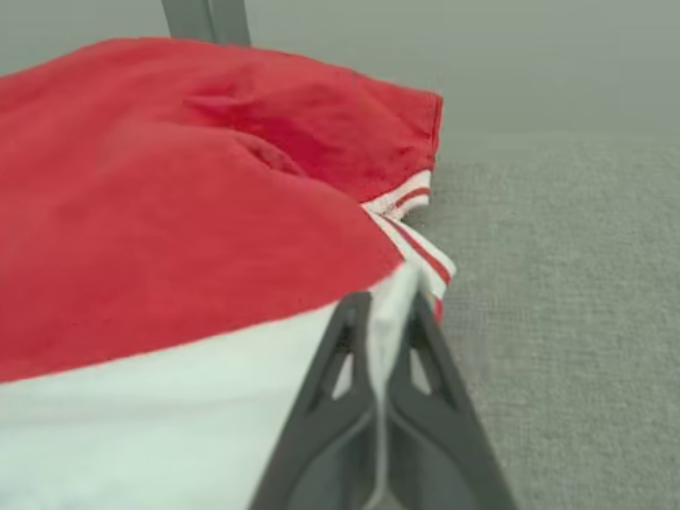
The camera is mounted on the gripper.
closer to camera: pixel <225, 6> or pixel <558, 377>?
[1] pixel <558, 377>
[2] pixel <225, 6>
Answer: [1] pixel <558, 377>
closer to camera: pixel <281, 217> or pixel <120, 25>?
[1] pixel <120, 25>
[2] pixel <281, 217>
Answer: [2] pixel <281, 217>
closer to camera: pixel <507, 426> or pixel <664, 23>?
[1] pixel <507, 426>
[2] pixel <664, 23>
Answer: [1] pixel <507, 426>
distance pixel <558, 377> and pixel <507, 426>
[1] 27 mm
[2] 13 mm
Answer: [1] 27 mm
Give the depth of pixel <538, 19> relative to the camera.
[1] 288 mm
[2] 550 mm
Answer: [2] 550 mm
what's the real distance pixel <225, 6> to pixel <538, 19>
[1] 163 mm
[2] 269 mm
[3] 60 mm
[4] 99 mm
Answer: [2] 269 mm
